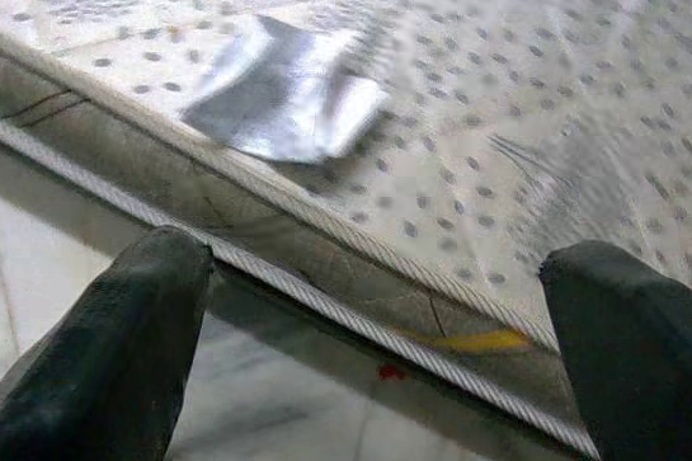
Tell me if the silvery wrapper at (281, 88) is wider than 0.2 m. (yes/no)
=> No.
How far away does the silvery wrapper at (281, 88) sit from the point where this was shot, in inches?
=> 11.9
